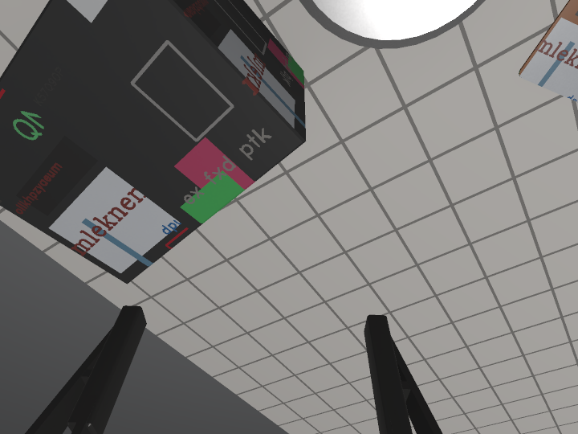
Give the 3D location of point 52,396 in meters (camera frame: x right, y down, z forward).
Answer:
(-1.272, 0.966, 2.062)

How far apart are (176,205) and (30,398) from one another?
101.08 inches

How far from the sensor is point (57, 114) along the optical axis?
118 millimetres

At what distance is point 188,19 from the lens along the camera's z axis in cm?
10.2

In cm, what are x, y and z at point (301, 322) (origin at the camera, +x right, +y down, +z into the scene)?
(1.0, 8.2, 29.8)

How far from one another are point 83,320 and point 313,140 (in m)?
1.78

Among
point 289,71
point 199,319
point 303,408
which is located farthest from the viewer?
point 303,408

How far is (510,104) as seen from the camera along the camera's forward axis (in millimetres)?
192

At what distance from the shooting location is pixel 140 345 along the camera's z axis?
176.4 centimetres

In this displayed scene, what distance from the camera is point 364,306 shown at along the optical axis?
0.28 m

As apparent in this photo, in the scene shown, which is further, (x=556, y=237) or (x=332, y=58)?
(x=556, y=237)

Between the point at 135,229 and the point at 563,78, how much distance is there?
0.21 meters

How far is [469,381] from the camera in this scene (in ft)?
1.12

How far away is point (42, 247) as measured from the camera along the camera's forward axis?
0.843 feet

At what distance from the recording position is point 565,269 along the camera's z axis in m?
0.26

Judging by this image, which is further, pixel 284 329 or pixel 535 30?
pixel 284 329

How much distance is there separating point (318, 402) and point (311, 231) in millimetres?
212
